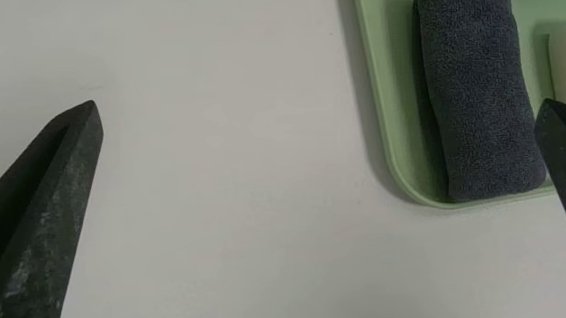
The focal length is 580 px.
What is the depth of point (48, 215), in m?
0.089
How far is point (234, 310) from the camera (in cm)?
30.0
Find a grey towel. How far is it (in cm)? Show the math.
Position in the image: (466, 23)
Opposite edges: (429, 91), (521, 73)
Apparent size = √((521 - 429)² + (91 - 73)²) = 94 px
True size ≈ 4.9 cm
Depth = focal length × true size / apparent size = 580 × 4.9 / 94 = 30.2 cm
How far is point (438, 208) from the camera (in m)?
0.322
